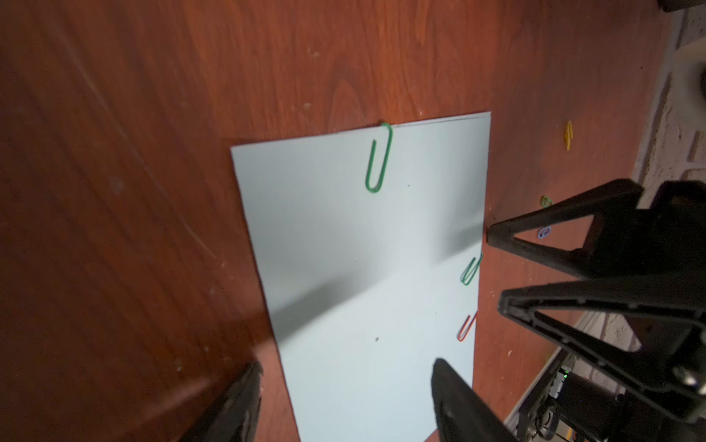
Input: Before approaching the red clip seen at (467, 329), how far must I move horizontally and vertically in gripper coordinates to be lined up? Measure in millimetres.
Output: 91 millimetres right; 60 millimetres down.
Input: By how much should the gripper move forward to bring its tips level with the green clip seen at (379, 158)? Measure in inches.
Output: 1.8 inches.
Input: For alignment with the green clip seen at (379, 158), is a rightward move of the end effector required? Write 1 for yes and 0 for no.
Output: 1
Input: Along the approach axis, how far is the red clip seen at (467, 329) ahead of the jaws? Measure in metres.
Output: 0.073 metres.
